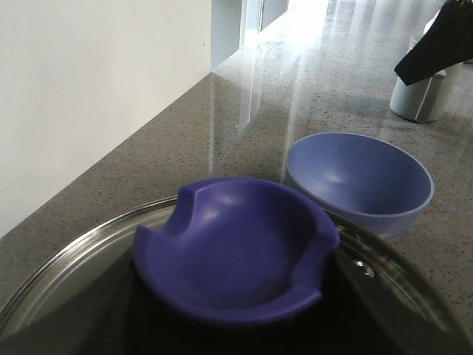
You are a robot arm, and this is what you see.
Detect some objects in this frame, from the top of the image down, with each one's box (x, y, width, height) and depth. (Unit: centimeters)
- blue bowl: [285, 132, 150, 106]; 43.6 cm
- blue bowl: [134, 178, 205, 149]; 11.6 cm

